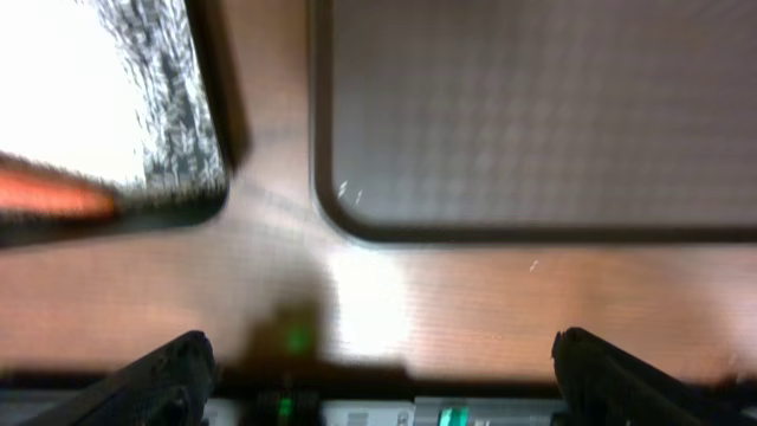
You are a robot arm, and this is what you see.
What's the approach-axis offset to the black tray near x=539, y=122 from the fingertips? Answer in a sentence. The remaining forward travel before the fingers are even with the black tray near x=539, y=122 is 0.192 meters.
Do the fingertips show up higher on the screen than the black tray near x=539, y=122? No.
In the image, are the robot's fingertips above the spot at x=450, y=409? Yes.
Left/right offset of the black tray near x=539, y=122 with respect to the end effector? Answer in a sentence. The sideways correction needed to align the end effector with the black tray near x=539, y=122 is 0.108 meters right.
